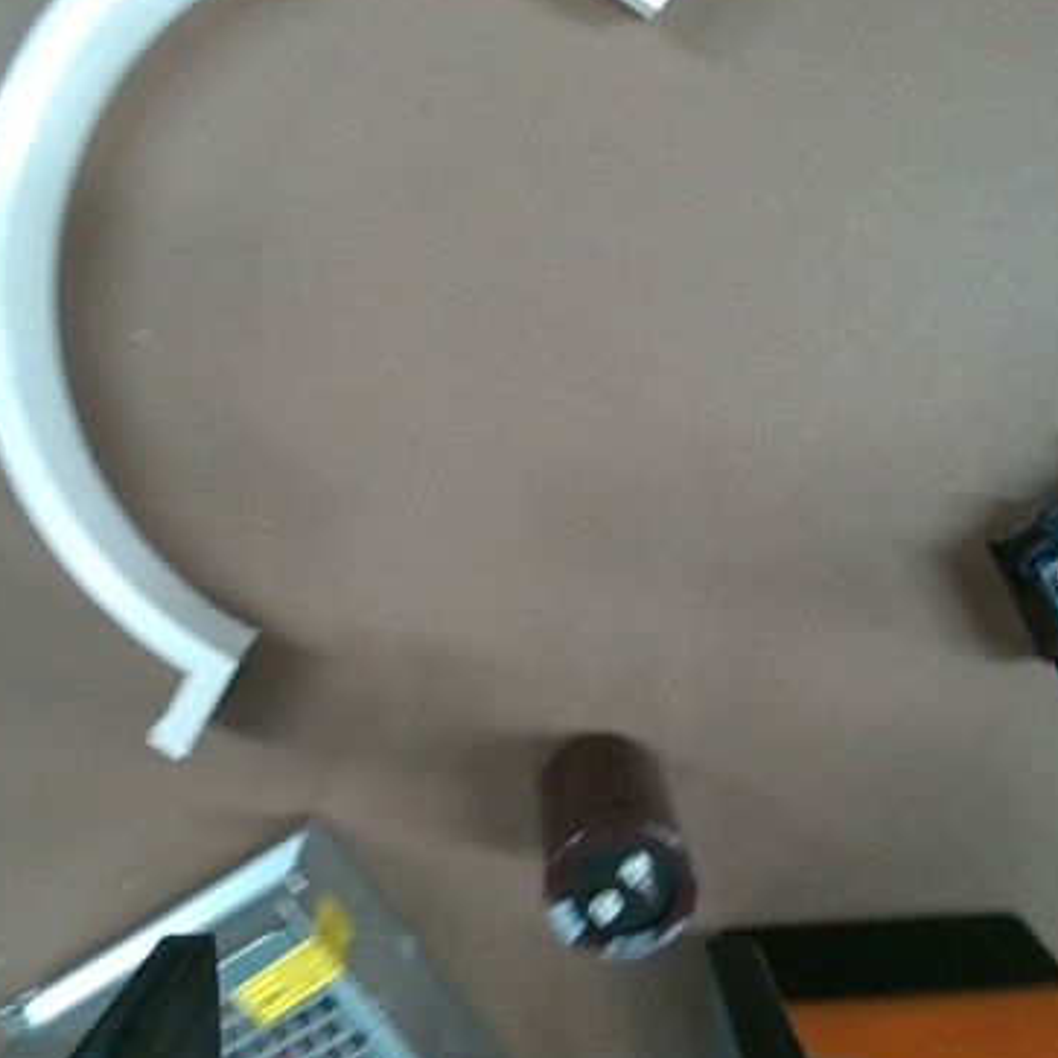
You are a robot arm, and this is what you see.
What's the minimum gripper opening that fits around the capacitor at (619, 864), in mm?
Answer:
26
What's the distance from my viewpoint to the capacitor at (619, 864), in mm?
Answer:
207
